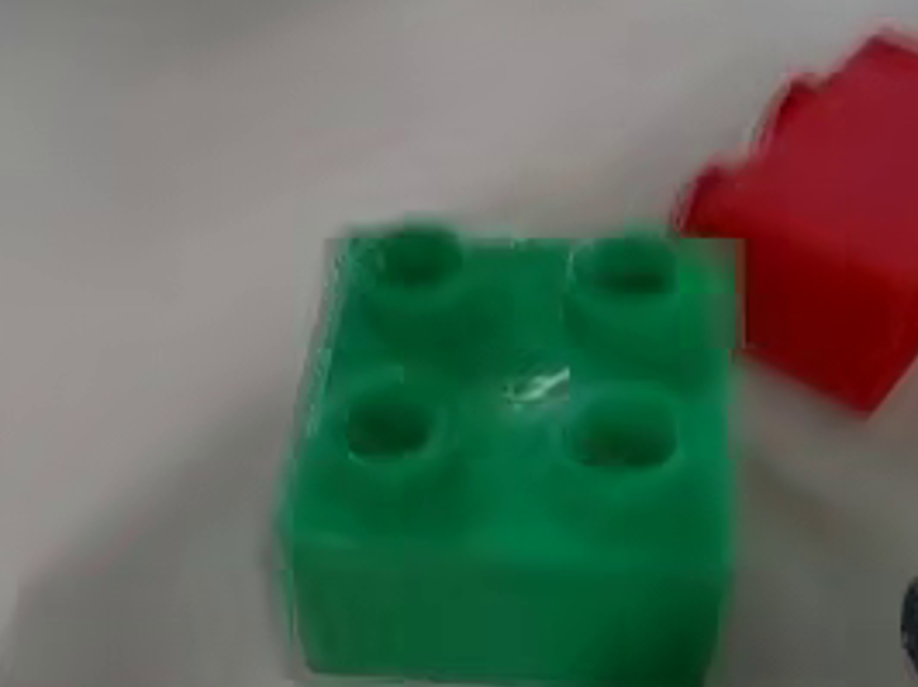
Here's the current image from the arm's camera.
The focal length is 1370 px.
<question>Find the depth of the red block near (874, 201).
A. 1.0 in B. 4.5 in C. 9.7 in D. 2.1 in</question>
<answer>B</answer>
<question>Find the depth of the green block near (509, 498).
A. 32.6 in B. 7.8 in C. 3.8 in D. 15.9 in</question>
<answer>C</answer>
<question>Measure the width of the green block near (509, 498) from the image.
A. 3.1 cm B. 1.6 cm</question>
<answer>A</answer>
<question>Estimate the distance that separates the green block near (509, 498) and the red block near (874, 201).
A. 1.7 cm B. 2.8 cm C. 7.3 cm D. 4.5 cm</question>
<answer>D</answer>
